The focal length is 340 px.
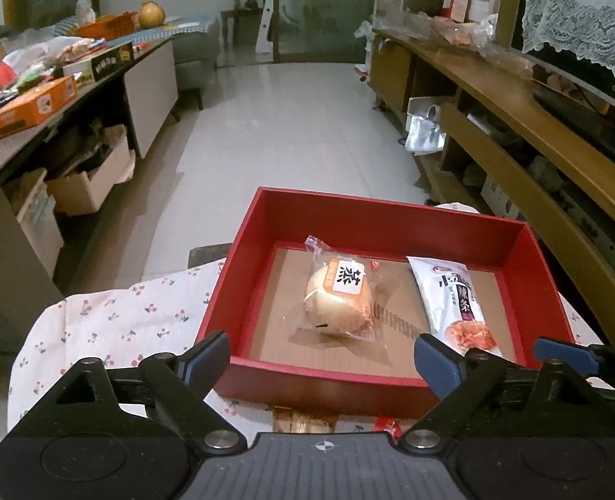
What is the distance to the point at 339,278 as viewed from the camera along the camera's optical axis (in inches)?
11.06

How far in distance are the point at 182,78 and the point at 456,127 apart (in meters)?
1.19

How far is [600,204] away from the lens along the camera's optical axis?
0.29 m

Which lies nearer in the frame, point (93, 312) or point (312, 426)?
point (312, 426)

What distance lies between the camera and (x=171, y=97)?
1209mm

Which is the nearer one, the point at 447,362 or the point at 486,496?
the point at 486,496

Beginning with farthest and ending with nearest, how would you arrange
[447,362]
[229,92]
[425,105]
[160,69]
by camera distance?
1. [229,92]
2. [160,69]
3. [425,105]
4. [447,362]

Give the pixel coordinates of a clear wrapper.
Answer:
(340, 301)

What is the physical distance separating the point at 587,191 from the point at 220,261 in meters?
0.45

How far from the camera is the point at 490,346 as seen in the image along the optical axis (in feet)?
0.83

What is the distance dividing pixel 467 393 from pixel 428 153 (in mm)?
896

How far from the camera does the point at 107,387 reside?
0.07 m

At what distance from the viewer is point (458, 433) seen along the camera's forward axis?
5.8 cm

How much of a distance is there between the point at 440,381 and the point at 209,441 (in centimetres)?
8.9

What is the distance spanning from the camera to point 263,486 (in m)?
0.05

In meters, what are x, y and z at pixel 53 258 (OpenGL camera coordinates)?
(-0.501, -0.012, -0.532)

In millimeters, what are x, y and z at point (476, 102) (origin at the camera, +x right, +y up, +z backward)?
(377, 336, -651)

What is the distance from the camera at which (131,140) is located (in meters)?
0.85
